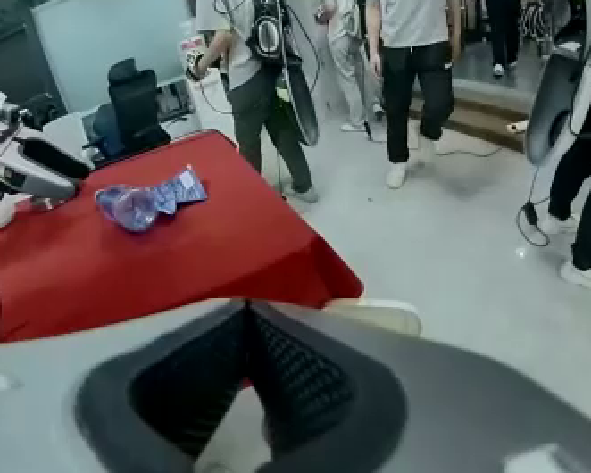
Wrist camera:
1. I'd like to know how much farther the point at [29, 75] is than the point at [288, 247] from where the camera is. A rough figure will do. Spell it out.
Four feet
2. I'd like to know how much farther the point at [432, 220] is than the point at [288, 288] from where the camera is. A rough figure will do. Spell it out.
Four feet
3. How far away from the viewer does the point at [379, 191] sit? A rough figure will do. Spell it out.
Six feet
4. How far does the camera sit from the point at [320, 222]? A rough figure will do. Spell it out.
Five feet
